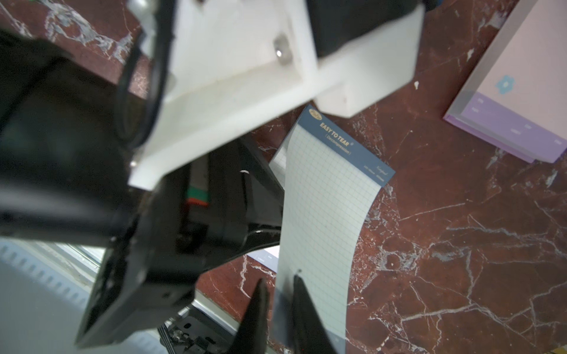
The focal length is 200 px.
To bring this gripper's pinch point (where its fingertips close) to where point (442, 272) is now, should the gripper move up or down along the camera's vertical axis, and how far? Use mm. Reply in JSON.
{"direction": "down", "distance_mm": 50}

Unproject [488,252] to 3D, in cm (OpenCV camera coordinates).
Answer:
(21.9, 7.7, 20.8)

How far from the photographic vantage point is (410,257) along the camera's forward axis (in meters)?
0.213

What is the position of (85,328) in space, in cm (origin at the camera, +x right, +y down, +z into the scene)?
(-6.6, 4.9, 6.8)

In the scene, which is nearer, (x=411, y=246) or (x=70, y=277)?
(x=411, y=246)

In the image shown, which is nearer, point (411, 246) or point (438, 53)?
point (438, 53)

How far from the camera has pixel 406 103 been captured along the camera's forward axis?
16.4 centimetres

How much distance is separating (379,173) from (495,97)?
9.4cm

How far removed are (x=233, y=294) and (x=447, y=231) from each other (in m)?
0.243

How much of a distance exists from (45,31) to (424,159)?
0.329m

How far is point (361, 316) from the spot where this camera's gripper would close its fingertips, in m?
0.215

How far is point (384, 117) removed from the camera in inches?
6.61

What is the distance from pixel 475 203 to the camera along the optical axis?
0.190 m

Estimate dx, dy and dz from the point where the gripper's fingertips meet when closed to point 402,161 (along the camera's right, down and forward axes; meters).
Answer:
(0.111, -0.061, 0.084)

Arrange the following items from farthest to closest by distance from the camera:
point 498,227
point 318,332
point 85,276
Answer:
1. point 85,276
2. point 498,227
3. point 318,332

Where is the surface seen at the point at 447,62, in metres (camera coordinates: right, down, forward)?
(0.131, -0.080, 0.154)

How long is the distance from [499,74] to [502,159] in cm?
7.5

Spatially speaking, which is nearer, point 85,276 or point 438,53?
point 438,53

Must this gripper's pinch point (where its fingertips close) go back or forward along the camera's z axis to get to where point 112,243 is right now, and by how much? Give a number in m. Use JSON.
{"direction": "back", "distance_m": 0.026}

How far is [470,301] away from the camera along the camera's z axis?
0.231m

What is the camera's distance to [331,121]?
0.158m

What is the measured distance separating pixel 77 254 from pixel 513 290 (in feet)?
1.617

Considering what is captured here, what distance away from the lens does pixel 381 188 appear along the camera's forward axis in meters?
0.188

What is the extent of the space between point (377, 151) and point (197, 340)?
11.64 inches

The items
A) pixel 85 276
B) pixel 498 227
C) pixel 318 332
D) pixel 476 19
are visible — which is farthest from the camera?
pixel 85 276

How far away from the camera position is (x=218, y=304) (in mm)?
248

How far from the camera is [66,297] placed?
0.247 metres
